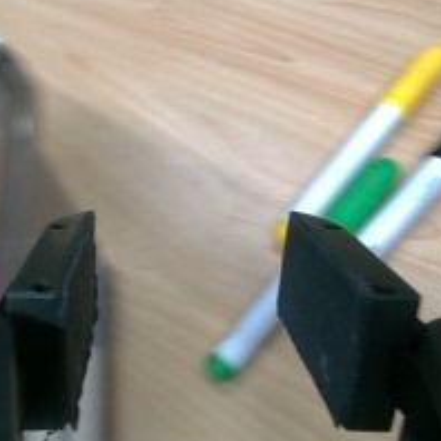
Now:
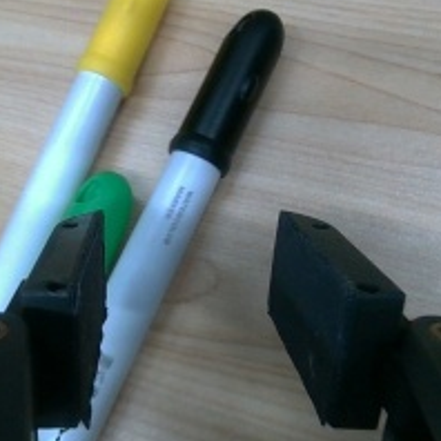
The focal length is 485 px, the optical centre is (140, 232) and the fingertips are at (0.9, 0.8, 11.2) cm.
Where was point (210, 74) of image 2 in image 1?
out of view
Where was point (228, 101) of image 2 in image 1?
out of view
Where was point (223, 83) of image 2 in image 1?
out of view
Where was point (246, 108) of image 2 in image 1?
out of view
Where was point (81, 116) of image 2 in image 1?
[373, 128]
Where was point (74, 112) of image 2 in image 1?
[368, 125]
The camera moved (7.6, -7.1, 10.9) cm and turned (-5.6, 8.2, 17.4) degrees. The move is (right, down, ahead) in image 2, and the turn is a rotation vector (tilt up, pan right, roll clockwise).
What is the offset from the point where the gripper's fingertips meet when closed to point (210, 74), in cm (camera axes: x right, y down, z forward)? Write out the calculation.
Match in image 1: out of view, so can't triangulate
Estimated depth ≈ 12.9 cm
Right of the camera = (x − centre x) × depth ÷ focal length = (210 − 140) × 12.9 ÷ 485 = 1.9 cm
Down from the camera = (y − centre y) × depth ÷ focal length = (74 − 232) × 12.9 ÷ 485 = -4.2 cm
Offset = (right, down, depth) − fingertips = (1.9, -4.2, 12.9) − (0.9, 0.8, 11.2) = (1.0, -5.0, 1.7) cm
Between the fingers? no
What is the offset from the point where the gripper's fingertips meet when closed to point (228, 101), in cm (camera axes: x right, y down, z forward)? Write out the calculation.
Match in image 1: out of view, so can't triangulate
Estimated depth ≈ 12.5 cm
Right of the camera = (x − centre x) × depth ÷ focal length = (228 − 140) × 12.5 ÷ 485 = 2.3 cm
Down from the camera = (y − centre y) × depth ÷ focal length = (101 − 232) × 12.5 ÷ 485 = -3.4 cm
Offset = (right, down, depth) − fingertips = (2.3, -3.4, 12.5) − (0.9, 0.8, 11.2) = (1.4, -4.2, 1.3) cm
Between the fingers? no
